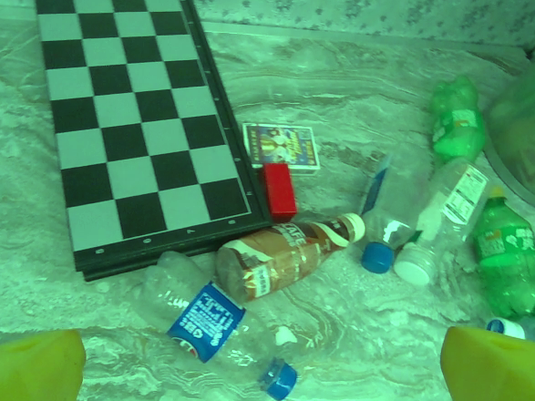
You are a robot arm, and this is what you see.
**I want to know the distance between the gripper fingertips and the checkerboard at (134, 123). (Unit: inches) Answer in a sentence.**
From the fingertips, the distance to the checkerboard at (134, 123) comes to 12.6 inches.

